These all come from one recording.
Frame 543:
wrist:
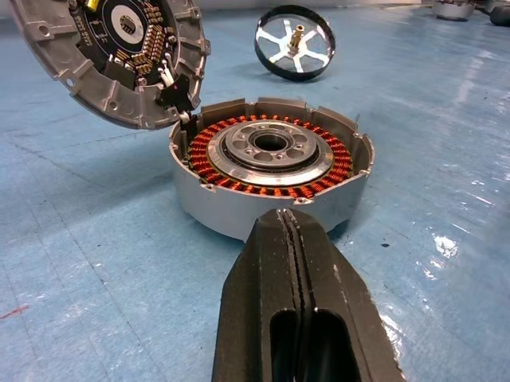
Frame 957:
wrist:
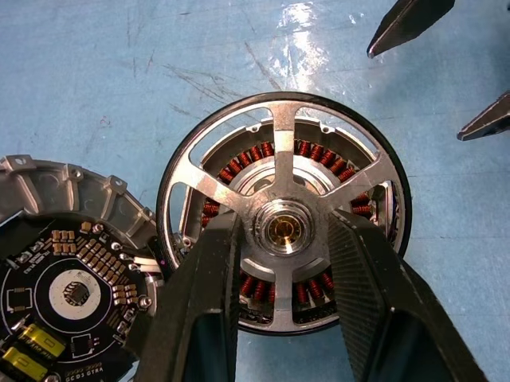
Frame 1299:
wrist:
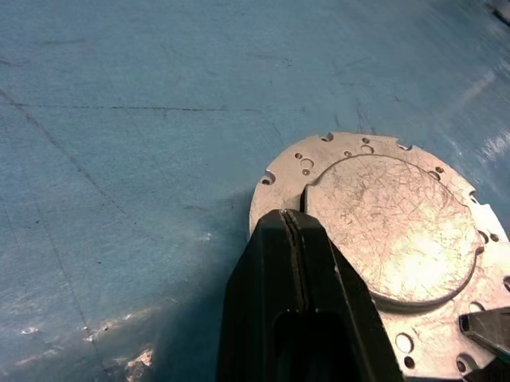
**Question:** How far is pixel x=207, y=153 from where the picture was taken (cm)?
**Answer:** 14.8

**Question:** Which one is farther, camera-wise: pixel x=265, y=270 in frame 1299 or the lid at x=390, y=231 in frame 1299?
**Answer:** lid at x=390, y=231 in frame 1299

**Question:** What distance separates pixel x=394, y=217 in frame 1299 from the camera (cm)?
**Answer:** 10.6

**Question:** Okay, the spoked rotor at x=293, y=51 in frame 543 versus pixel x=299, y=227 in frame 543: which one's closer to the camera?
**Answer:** pixel x=299, y=227 in frame 543

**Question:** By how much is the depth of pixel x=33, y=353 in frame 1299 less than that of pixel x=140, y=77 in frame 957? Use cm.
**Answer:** 13.9

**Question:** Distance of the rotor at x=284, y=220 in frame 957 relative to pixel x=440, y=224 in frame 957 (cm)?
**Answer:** 9.5

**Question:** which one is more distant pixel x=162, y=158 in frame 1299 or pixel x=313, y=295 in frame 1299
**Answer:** pixel x=162, y=158 in frame 1299

